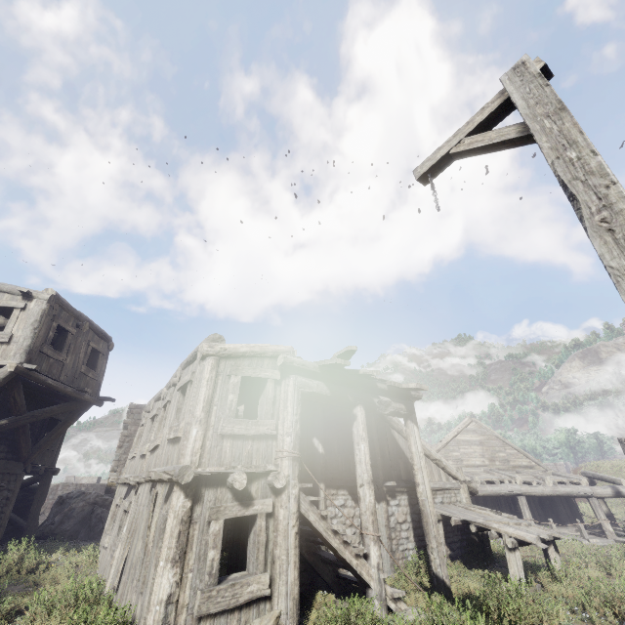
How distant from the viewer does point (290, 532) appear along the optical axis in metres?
6.34

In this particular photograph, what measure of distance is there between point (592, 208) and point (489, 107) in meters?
1.88

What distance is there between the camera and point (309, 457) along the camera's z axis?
32.0 feet

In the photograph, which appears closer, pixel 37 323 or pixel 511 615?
pixel 511 615

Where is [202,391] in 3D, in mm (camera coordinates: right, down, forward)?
(-2383, 1705, 6777)

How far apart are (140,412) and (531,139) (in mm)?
28460

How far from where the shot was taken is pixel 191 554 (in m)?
5.50

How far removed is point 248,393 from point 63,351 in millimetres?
8246

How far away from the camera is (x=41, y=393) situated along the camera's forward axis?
12367mm

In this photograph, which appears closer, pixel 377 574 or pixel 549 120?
pixel 549 120

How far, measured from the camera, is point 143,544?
21.1ft

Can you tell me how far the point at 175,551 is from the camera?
5.31 metres

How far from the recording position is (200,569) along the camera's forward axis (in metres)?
5.47

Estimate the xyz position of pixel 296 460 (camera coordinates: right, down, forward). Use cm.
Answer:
(-37, 337, 712)

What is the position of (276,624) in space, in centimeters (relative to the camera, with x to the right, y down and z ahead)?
(-58, 504, 505)

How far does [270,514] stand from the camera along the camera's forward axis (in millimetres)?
6570

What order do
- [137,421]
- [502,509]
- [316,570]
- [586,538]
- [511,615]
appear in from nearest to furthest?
[511,615]
[316,570]
[586,538]
[502,509]
[137,421]

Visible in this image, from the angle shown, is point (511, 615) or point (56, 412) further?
point (56, 412)

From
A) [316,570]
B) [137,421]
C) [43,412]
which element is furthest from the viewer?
[137,421]

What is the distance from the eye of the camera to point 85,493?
18.1 m

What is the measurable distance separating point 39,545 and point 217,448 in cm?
1372

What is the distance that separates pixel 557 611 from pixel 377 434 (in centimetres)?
601

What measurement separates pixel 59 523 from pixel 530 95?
23786mm
